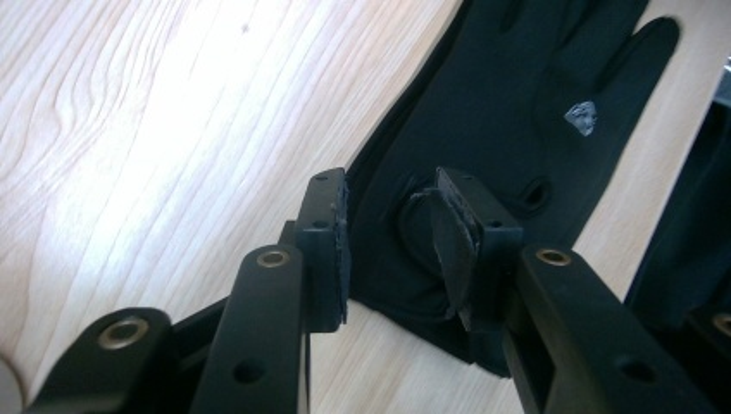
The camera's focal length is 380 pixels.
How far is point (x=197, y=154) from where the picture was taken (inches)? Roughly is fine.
7 inches.
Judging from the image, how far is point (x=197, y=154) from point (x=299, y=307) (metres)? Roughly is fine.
0.14 metres.
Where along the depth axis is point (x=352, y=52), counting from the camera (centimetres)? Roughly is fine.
19 centimetres.
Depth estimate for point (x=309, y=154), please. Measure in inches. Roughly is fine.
7 inches.
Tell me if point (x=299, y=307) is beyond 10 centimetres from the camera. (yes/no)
No.
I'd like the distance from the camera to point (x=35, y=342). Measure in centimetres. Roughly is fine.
16 centimetres.
